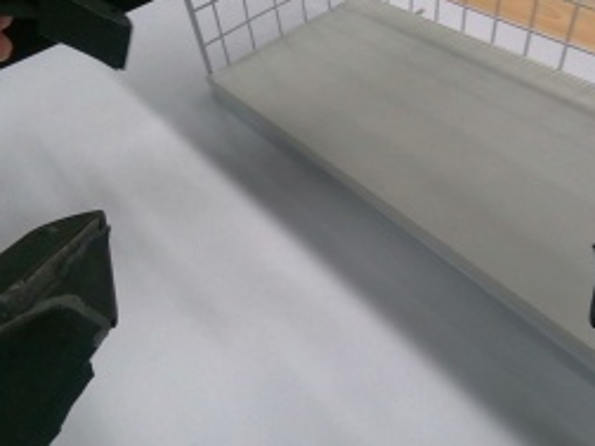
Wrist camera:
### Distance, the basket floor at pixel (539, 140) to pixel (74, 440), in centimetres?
27.4 cm

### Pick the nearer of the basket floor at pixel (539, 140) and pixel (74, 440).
pixel (74, 440)

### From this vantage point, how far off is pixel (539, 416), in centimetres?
20.4 cm

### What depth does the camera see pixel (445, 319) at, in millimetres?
236 mm

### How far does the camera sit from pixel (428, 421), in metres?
0.210 m

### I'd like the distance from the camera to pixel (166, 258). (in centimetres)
28.4 cm

